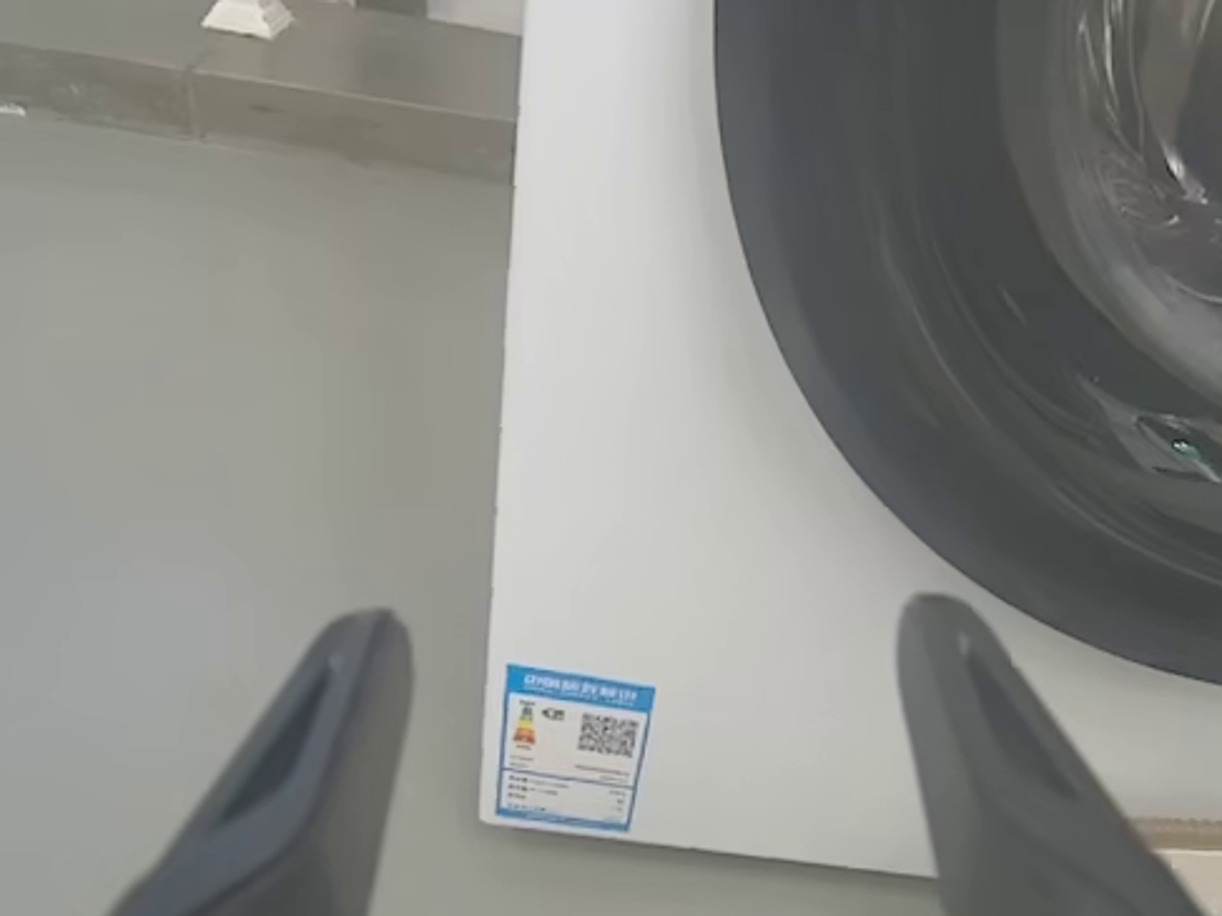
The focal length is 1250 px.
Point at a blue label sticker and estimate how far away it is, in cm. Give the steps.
Location: (573, 718)
Edges: (503, 740), (644, 761)
Size in pixels = √((644 − 503)² + (761 − 740)²) = 143 px
Physical size ≈ 6.2 cm
Depth = focal length × physical size ÷ size in pixels = 1250 × 6.2 ÷ 143 = 54.2 cm
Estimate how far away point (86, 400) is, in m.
0.82
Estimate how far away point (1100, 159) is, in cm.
40.2
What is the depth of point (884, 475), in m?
0.41
